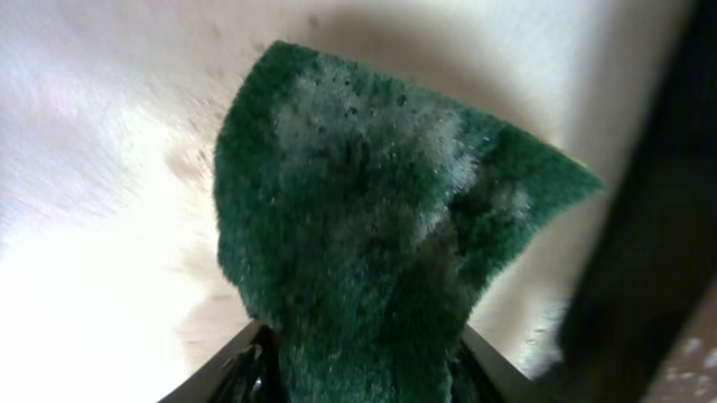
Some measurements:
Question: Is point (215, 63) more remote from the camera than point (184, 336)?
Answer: no

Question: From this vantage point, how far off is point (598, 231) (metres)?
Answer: 0.109 meters

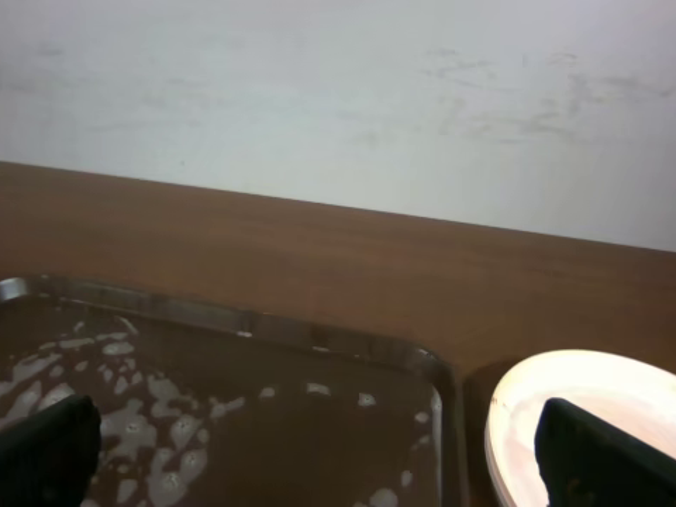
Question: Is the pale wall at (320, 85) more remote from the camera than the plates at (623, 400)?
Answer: yes

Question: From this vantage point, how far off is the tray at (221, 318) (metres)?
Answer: 0.391 meters

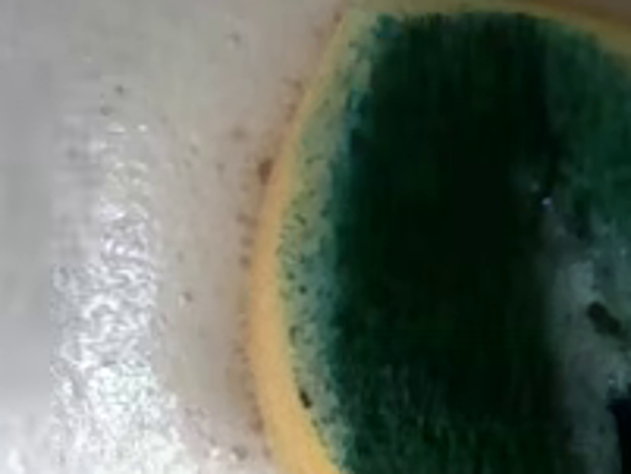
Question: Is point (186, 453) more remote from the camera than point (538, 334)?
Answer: yes

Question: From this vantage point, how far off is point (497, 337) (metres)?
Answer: 0.088 meters

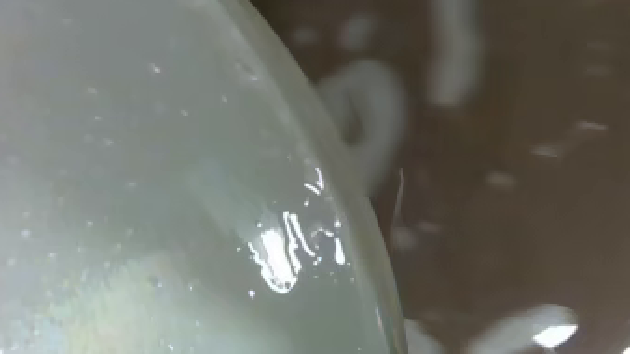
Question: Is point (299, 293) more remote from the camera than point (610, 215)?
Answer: no

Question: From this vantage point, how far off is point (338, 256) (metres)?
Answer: 0.120 meters

